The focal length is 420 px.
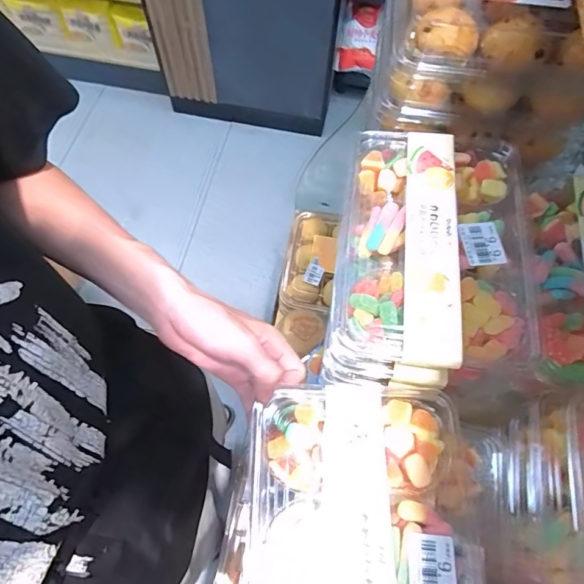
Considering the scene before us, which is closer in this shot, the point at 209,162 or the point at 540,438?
the point at 540,438

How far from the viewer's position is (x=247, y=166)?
176.4 centimetres

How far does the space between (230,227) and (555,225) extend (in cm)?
155.4

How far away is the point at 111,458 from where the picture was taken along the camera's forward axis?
0.307 meters

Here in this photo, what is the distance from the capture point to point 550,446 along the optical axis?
0.308m

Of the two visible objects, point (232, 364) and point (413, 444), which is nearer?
point (413, 444)

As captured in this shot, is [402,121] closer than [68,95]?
No

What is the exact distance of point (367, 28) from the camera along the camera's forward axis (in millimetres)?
1556

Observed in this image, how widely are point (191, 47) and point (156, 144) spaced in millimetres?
477

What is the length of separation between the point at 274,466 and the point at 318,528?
0.049m

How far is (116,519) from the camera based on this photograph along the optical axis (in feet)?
1.035

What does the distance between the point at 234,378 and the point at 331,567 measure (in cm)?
14.7

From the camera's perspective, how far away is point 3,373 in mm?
223

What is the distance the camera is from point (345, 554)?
0.879ft

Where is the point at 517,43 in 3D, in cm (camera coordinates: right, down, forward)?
(17.8, -19.6, 33.0)

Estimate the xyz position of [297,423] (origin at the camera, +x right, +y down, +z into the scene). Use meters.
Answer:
(0.004, 0.095, 0.303)

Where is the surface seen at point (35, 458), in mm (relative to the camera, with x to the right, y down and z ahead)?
(-154, 100, 251)

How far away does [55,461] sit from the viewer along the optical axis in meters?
0.262

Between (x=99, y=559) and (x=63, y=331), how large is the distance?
17.5cm

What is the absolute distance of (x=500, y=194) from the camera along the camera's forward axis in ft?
1.187

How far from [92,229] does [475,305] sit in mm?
304

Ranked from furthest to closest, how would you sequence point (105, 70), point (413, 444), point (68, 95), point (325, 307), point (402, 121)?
point (105, 70), point (325, 307), point (402, 121), point (68, 95), point (413, 444)

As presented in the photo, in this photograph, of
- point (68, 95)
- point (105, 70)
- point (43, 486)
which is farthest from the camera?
point (105, 70)
